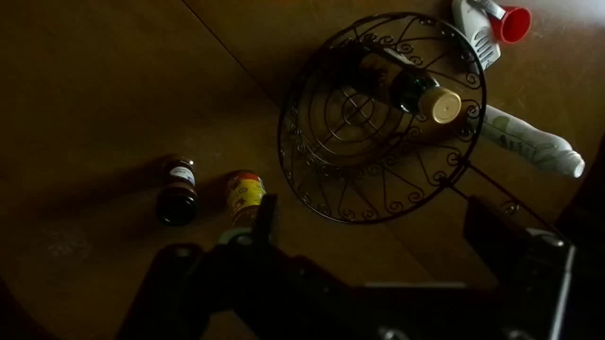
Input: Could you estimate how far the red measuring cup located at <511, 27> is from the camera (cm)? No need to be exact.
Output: 54 cm
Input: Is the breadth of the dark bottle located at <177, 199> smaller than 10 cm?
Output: yes
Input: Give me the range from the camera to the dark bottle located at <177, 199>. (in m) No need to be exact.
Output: 0.42 m
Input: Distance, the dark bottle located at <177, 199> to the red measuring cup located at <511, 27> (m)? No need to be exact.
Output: 0.56 m
